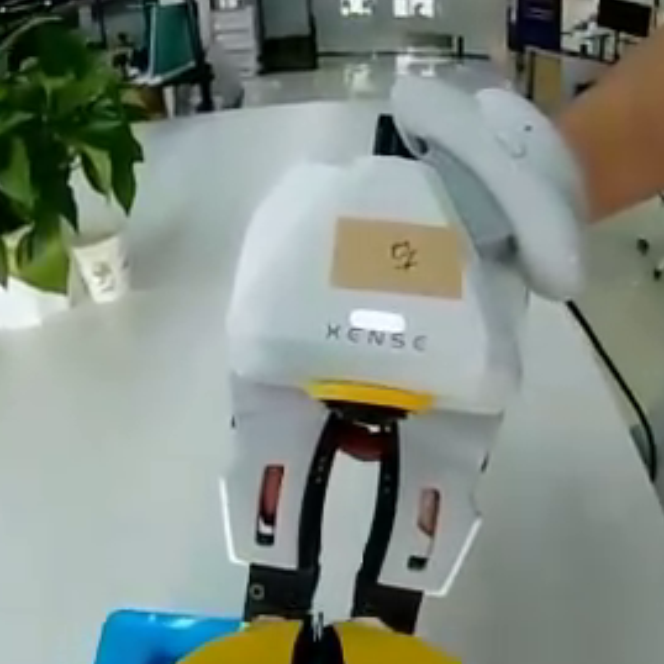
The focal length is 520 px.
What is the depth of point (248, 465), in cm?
16.6
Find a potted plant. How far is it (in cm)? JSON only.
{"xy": [3, 211], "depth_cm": 43.5}
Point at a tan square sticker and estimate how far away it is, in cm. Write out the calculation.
Position in the image: (383, 255)
Edges: (333, 250), (463, 264)
Apparent span = sqrt((463 - 333)**2 + (264 - 250)**2) = 131 px
Actual span ~ 2.6 cm
Depth = focal length * actual span / apparent span = 520 * 2.6 / 131 = 10.3 cm
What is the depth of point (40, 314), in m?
0.559
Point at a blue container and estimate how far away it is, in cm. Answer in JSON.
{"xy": [141, 650], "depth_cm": 25.2}
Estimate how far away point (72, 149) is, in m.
0.440
